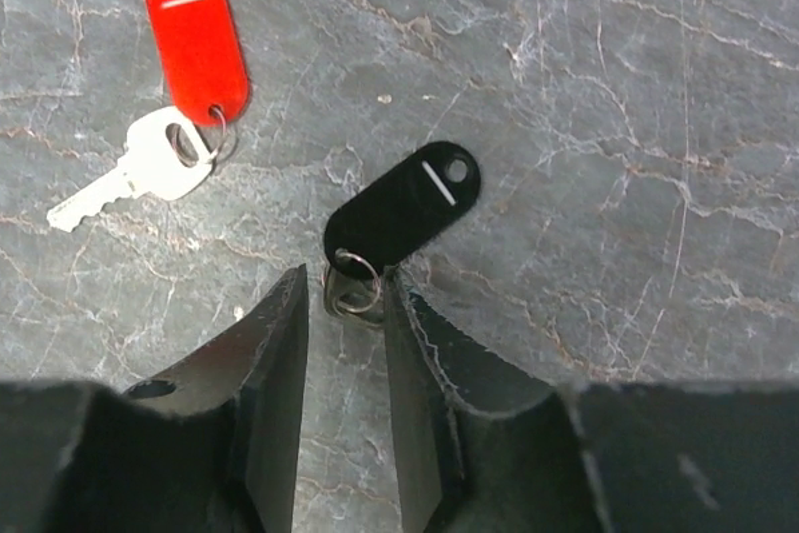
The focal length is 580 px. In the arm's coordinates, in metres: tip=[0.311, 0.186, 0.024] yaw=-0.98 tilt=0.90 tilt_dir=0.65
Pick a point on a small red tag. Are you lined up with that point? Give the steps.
Small red tag: at (186, 2)
Spot straight below the gripper: (349, 274)
Gap right in the picture ≈ -0.046 m
Gap up in the picture ≈ 0.078 m
Picture right, in the arm's axes = (cos(yaw), sin(yaw)) = (cos(-0.98), sin(-0.98)) = (0.557, -0.830)
Picture up, in the arm's axes = (-sin(yaw), cos(yaw)) = (0.830, 0.557)
Move = gap right × picture right + gap up × picture up = -0.046 × (0.557, -0.830) + 0.078 × (0.830, 0.557) = (0.039, 0.082) m
Target = tip + move = (0.311, 0.186) + (0.039, 0.082) = (0.350, 0.268) m
Length of the move = √(0.039² + 0.082²) = 0.091 m
Lined up (within 0.02 m)? 0.091 ≥ 0.02, so no
